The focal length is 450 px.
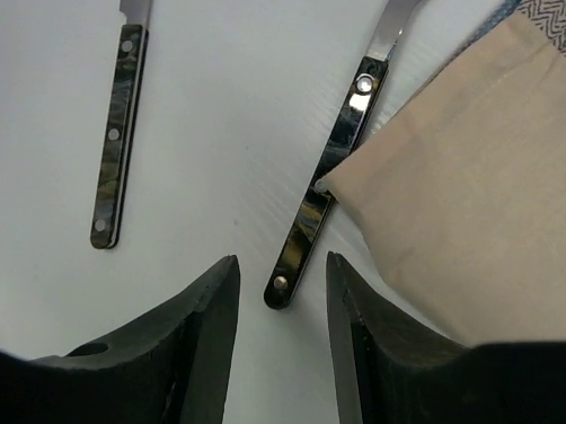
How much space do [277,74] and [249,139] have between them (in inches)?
1.30

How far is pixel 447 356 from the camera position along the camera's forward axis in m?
0.07

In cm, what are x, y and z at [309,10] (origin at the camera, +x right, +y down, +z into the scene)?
(1.2, -9.4, 20.7)

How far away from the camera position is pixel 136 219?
224mm

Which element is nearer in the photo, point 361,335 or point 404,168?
point 361,335

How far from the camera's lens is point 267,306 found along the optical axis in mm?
199

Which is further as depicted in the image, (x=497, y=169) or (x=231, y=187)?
(x=231, y=187)

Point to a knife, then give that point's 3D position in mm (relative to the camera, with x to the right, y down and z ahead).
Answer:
(121,124), at (-81, -44, 225)

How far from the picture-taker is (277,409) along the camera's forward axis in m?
0.19

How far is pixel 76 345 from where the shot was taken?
8.95 inches

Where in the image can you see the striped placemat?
(520, 194)

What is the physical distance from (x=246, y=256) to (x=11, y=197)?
143 mm

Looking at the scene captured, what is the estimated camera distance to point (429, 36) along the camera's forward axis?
0.19 metres

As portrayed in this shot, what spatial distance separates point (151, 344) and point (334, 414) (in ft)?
0.43

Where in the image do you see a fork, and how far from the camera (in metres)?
(355,120), 0.188 metres

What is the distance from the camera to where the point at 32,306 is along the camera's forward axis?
0.24 m

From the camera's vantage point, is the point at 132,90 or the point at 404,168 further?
the point at 132,90

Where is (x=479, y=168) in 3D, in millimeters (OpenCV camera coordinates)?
(77, -17, 172)

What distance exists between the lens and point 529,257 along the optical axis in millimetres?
164

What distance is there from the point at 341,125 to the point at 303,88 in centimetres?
2.9
